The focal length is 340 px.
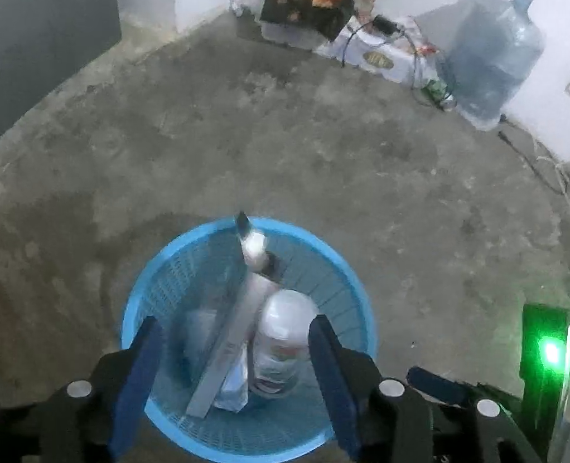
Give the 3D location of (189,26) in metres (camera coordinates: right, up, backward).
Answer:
(-0.265, 0.620, -0.867)

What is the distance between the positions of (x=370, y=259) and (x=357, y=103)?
0.44m

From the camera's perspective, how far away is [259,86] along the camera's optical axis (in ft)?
2.61

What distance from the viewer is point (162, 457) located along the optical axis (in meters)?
0.42

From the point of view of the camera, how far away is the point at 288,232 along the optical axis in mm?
363

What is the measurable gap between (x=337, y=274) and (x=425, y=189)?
48.6 cm

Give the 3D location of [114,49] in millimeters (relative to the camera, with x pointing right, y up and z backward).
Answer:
(-463, 524, -783)

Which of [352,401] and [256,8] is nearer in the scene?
[352,401]

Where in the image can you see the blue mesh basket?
(209, 439)

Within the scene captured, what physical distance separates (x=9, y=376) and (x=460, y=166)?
3.611 ft

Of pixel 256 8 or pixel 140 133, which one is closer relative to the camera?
pixel 140 133

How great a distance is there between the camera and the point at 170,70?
0.77 meters

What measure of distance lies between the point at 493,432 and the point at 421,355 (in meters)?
0.56

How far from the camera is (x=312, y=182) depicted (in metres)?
0.69

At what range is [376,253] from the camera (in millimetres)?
637

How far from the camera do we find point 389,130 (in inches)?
32.14

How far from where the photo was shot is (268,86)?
2.634 ft

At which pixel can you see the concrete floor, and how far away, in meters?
(291, 153), 0.713 meters
